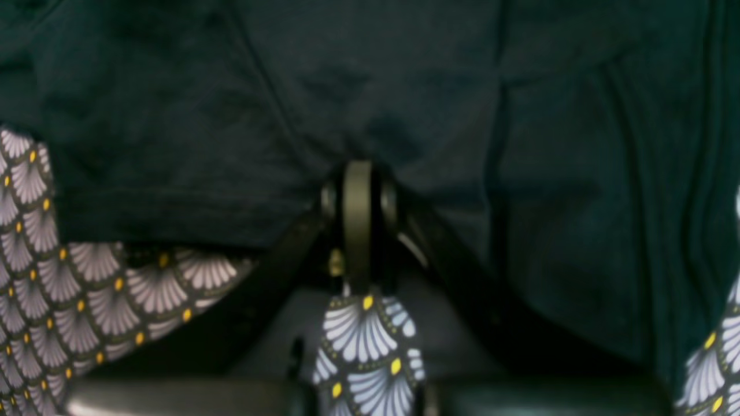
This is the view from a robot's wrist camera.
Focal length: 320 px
Relative to the camera, point <270, 36> sits at a depth of 0.13 m.
Along the camera's viewing axis, point <561, 312> is 0.12 m out.
Comparing point <127, 160> and point <695, 33>, the more distant object is point <127, 160>.
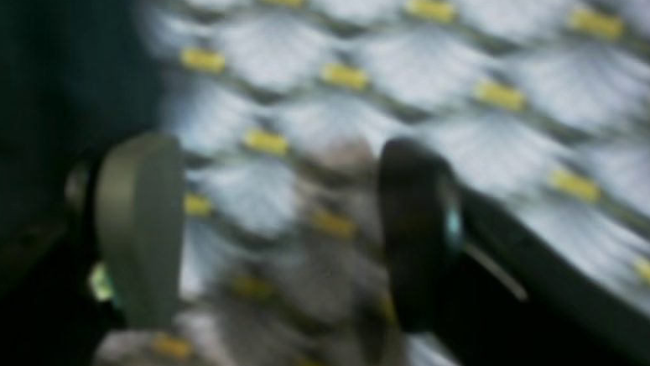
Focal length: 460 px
Relative to the camera, point <304, 70> sits at a depth of 0.13 m.
Along the camera's viewing axis, point <33, 147> is 0.13 m out.
